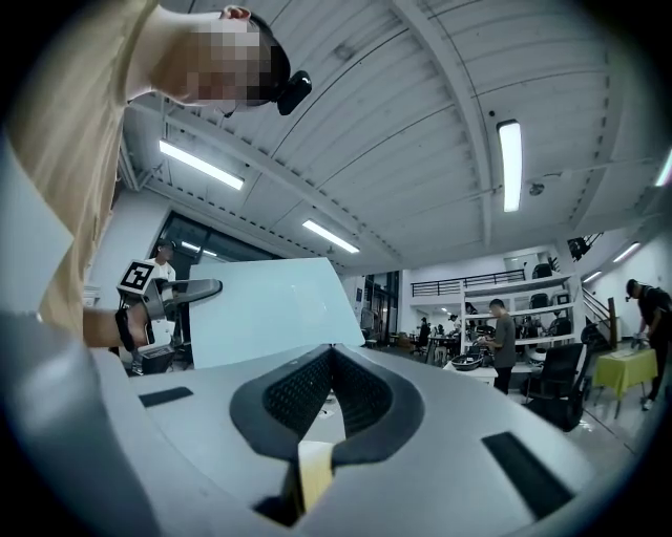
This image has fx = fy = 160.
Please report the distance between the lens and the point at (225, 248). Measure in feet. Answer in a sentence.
The point at (225, 248) appears at a camera distance of 11.2 feet.
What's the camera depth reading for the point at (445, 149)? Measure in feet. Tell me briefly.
The point at (445, 149) sits 4.3 feet from the camera.
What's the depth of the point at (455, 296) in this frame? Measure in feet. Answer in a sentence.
The point at (455, 296) appears at a camera distance of 16.2 feet.
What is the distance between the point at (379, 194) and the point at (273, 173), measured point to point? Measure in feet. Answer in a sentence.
As the crow flies, the point at (379, 194) to the point at (273, 173) is 4.8 feet.
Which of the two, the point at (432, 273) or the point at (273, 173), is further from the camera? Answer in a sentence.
Seen from the camera, of the point at (432, 273) and the point at (273, 173) the further one is the point at (432, 273).
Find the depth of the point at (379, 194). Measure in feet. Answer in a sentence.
The camera sees the point at (379, 194) at a depth of 7.0 feet.
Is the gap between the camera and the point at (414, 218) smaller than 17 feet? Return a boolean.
True
